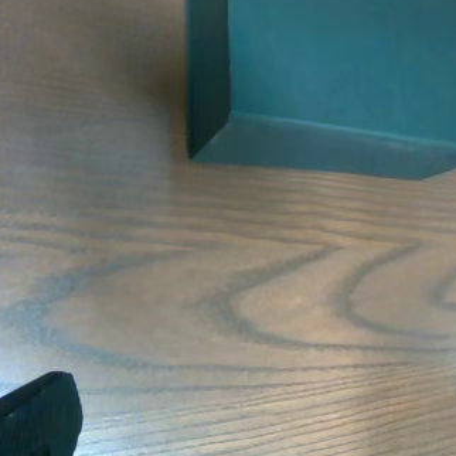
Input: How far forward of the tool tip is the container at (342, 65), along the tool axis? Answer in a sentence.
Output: In the gripper's forward direction, the gap from the tips to the container at (342, 65) measures 21 cm.
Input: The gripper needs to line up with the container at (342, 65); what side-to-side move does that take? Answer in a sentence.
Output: The lateral move that lines the hand up with the container at (342, 65) is 3 cm right.
